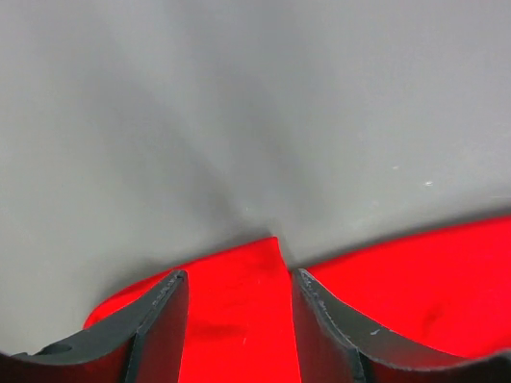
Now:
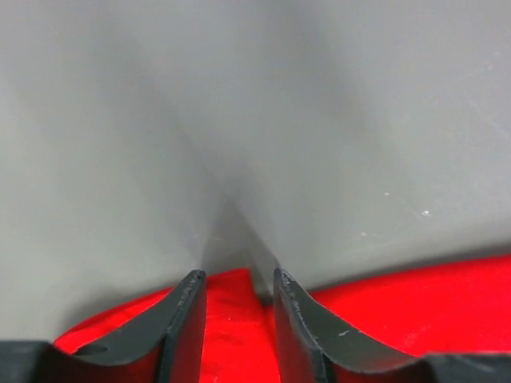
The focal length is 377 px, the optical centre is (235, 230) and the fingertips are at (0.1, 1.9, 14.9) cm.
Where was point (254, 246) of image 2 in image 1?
[282, 216]
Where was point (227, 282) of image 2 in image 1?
[256, 250]
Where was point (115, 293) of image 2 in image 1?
[154, 262]
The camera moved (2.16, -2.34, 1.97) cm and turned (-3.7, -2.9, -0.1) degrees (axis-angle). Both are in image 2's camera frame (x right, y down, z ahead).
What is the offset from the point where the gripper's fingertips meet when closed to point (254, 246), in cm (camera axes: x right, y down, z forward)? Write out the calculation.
Same point in image 1: (282, 216)
Lens distortion: small
Without the rotation = (282, 216) rotated by (3.7, 2.9, 0.1) degrees = (302, 191)
Parallax in y = 191 - 246 = -55 px
Pixels from centre = 191 - 230 = -39 px
Depth = (focal length · move down - pixels from centre · move ahead) / parallax = (377 · (-2.34) - (-39) · 1.97) / (-55) = (-882.18 - (-76.83)) / (-55) = -805.35 / (-55) = 14.6 cm
Right of the camera = (x - centre x) · depth / focal length = (254 - 235) · 14.6 / 377 = 0.7 cm
Down from the camera = (y - centre y) · depth / focal length = (246 - 230) · 14.6 / 377 = 0.6 cm
Offset = (right, down, depth) - fingertips = (0.7, 0.6, 14.6) - (0.1, 1.9, 14.9) = (0.6, -1.3, -0.3) cm
Between the fingers? maybe
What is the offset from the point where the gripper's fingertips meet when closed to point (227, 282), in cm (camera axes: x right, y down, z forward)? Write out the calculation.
Same point in image 1: (256, 250)
Lens distortion: small
Without the rotation = (256, 250) rotated by (3.7, 2.9, 0.1) degrees = (275, 226)
Parallax in y = 226 - 282 = -56 px
Pixels from centre = 226 - 230 = -4 px
Depth = (focal length · move down - pixels from centre · move ahead) / parallax = (377 · (-2.34) - (-4) · 1.97) / (-56) = (-882.18 - (-7.88)) / (-56) = -874.3 / (-56) = 15.6 cm
Right of the camera = (x - centre x) · depth / focal length = (227 - 235) · 15.6 / 377 = -0.3 cm
Down from the camera = (y - centre y) · depth / focal length = (282 - 230) · 15.6 / 377 = 2.2 cm
Offset = (right, down, depth) - fingertips = (-0.3, 2.2, 15.6) - (0.1, 1.9, 14.9) = (-0.4, 0.3, 0.7) cm
Between the fingers? yes
